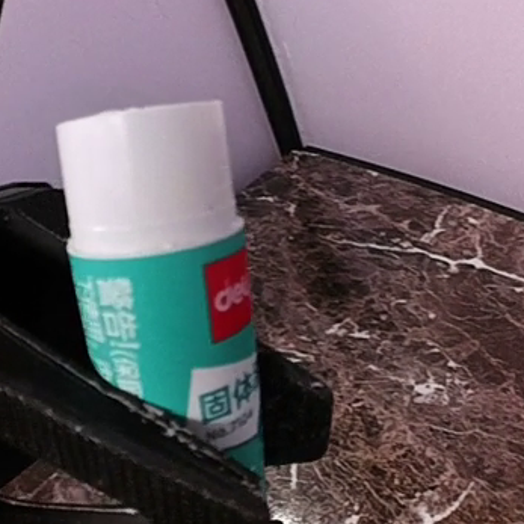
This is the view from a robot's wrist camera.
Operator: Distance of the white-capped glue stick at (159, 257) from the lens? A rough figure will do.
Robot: 0.06 metres
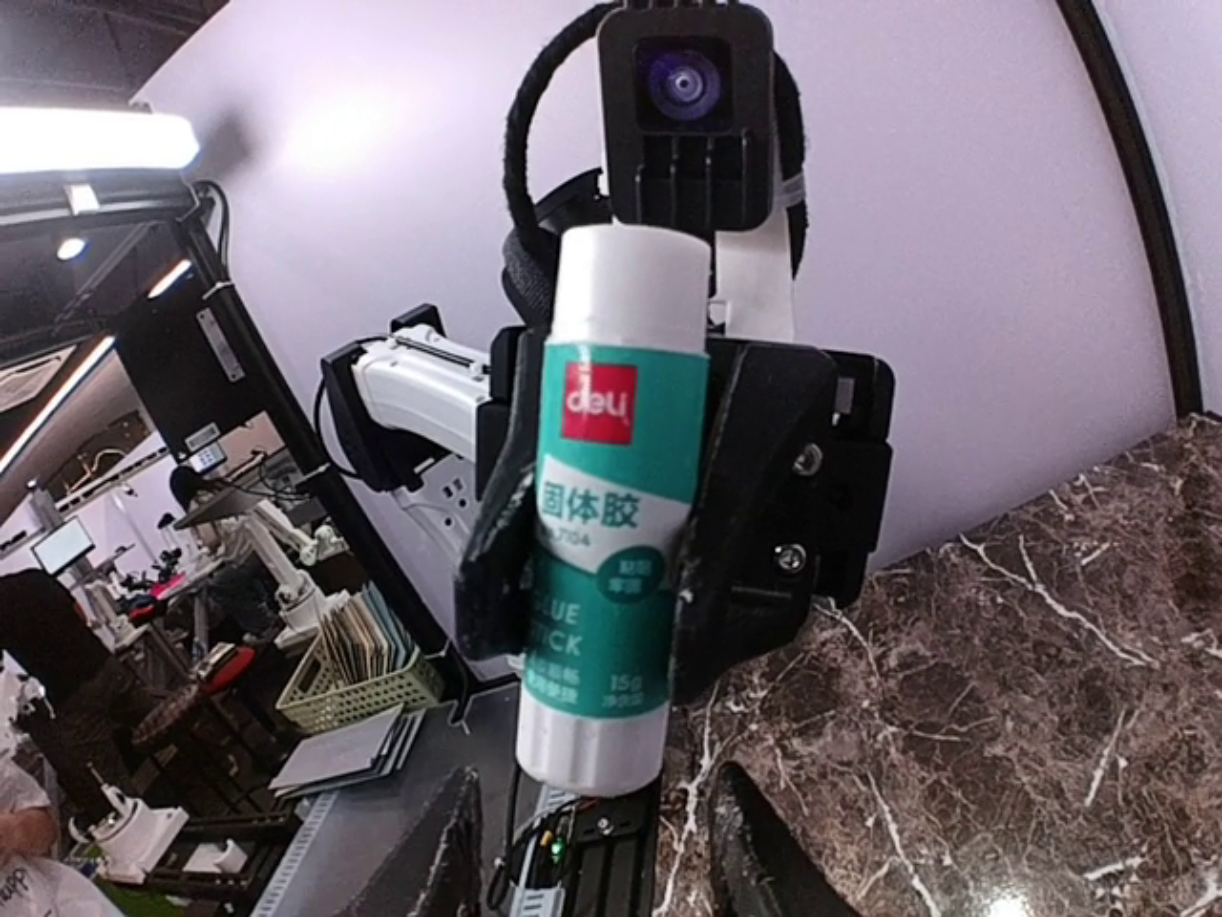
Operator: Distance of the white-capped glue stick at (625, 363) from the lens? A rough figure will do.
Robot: 0.08 metres
